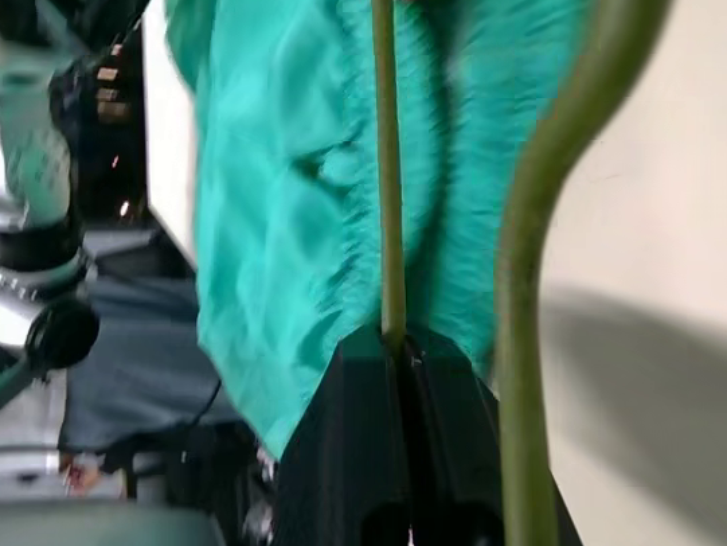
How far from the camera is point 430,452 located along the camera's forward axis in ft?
0.21

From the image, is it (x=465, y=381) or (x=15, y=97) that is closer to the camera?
(x=465, y=381)

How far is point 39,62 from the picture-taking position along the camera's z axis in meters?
0.26

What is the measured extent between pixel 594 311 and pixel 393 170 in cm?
6.7

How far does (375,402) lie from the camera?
0.07m

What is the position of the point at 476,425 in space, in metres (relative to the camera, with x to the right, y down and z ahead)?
(0.014, 0.019, 0.064)

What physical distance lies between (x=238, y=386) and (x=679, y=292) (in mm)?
187

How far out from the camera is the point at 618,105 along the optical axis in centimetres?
6.7

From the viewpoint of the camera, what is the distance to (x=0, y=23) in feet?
0.79

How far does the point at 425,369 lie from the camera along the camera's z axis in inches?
2.89

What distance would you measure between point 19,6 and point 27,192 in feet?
0.41

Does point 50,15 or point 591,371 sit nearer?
point 591,371

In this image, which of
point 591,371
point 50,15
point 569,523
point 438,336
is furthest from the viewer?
point 50,15

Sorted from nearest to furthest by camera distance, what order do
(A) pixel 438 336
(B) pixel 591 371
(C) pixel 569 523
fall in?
1. (C) pixel 569 523
2. (A) pixel 438 336
3. (B) pixel 591 371

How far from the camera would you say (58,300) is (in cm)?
37.7

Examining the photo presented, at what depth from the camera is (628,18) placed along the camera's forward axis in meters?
0.07

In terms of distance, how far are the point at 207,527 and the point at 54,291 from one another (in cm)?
20.3

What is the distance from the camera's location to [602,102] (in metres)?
0.07

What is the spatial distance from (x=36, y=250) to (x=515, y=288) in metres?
0.38

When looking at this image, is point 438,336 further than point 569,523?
Yes

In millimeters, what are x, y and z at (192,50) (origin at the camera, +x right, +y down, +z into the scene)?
(-94, -123, 291)

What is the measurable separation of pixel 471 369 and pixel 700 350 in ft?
0.21

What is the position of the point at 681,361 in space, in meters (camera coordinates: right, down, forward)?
(0.067, 0.018, 0.112)
